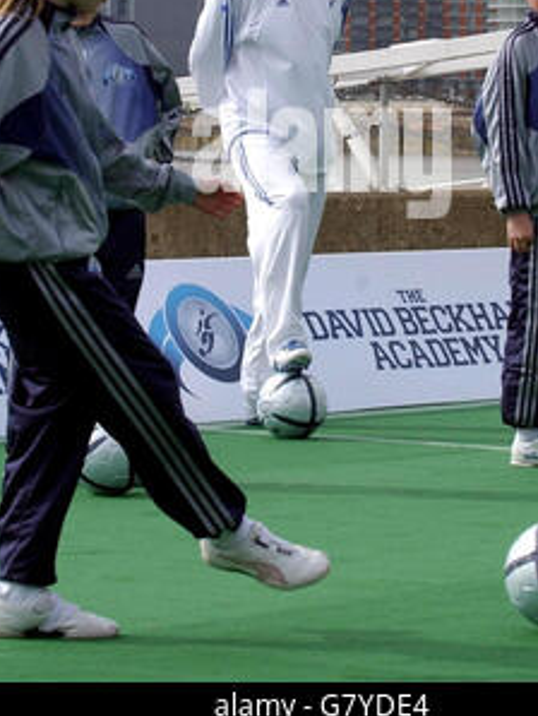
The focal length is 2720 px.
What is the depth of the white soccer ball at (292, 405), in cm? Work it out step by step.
Edges: (257, 404), (326, 404)
Real size ≈ 29.3 cm
Apparent size = 326 − 257 = 69 px
Depth = focal length × real size ÷ apparent size = 2720 × 29.3 ÷ 69 = 1155.0 cm
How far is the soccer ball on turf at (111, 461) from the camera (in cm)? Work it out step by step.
Edges: (101, 427), (101, 494)
Real size ≈ 23.2 cm
Apparent size = 494 − 427 = 67 px
Depth = focal length × real size ÷ apparent size = 2720 × 23.2 ÷ 67 = 941.9 cm
